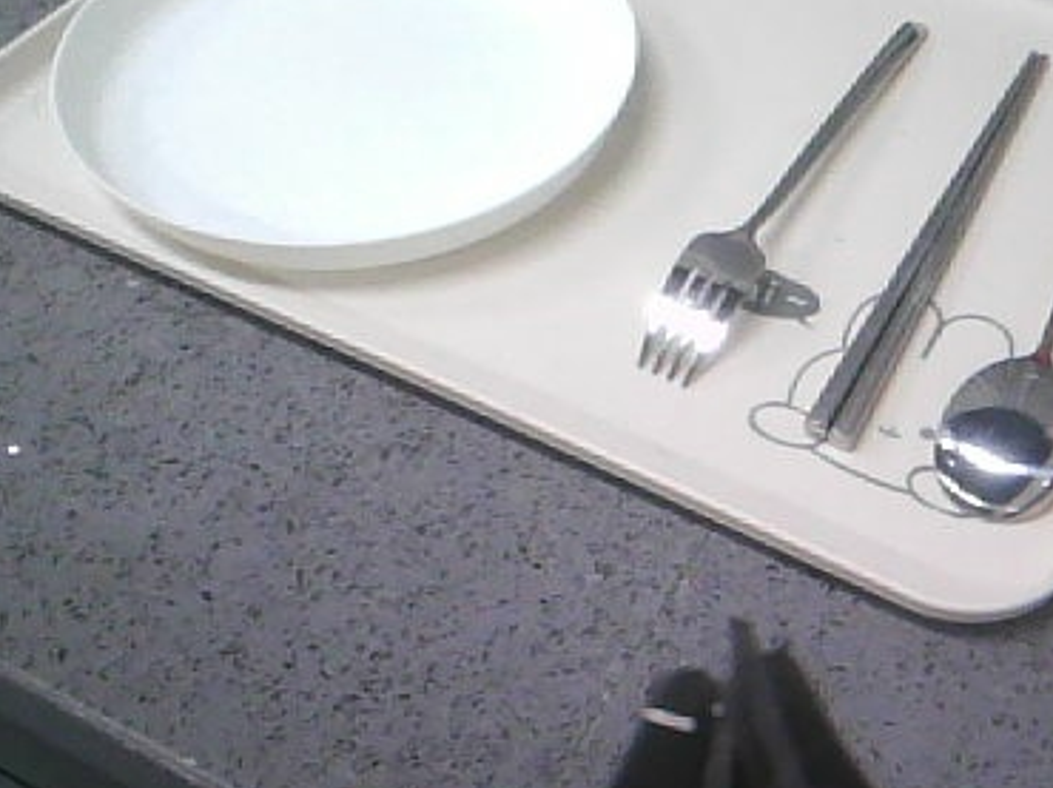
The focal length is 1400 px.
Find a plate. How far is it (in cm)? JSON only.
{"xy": [337, 78], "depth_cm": 47.1}
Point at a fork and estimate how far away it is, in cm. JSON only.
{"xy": [715, 277], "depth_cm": 41.1}
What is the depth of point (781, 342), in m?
0.407
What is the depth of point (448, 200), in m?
0.433
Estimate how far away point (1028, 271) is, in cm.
42.7
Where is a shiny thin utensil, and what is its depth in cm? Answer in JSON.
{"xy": [855, 385], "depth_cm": 39.4}
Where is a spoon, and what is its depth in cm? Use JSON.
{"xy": [1008, 436], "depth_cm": 37.4}
